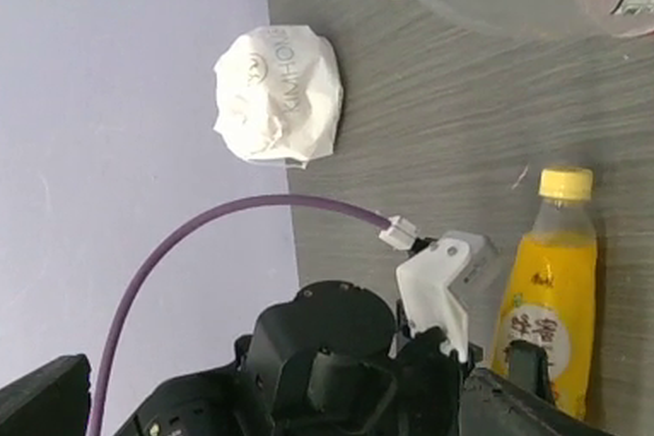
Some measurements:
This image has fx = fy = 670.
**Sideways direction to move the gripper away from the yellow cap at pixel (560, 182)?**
left

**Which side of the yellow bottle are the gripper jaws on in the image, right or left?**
left

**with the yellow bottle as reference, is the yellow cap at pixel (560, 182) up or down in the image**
up

